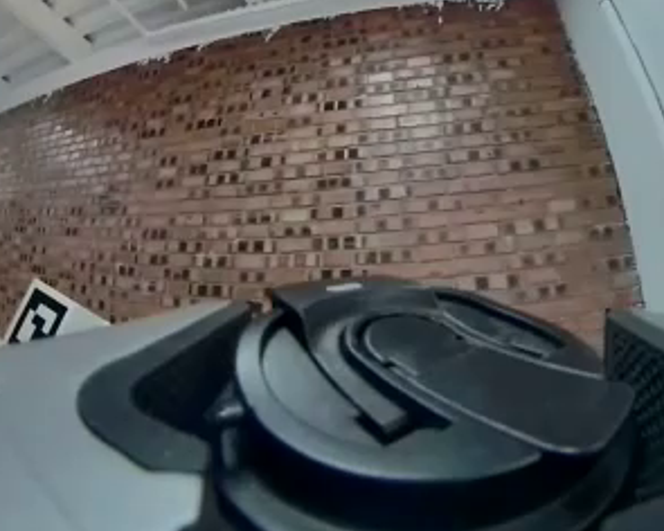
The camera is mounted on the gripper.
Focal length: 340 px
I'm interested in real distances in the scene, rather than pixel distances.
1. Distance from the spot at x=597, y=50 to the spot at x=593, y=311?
97.2 centimeters.
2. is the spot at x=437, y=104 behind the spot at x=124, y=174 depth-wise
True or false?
False.
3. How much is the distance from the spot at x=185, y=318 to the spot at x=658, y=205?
116.9 centimeters.
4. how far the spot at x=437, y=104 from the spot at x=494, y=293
76.8 centimeters.
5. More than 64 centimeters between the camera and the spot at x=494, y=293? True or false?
True.
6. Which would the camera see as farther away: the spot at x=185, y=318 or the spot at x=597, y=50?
The spot at x=597, y=50.
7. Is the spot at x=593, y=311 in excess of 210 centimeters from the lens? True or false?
False.
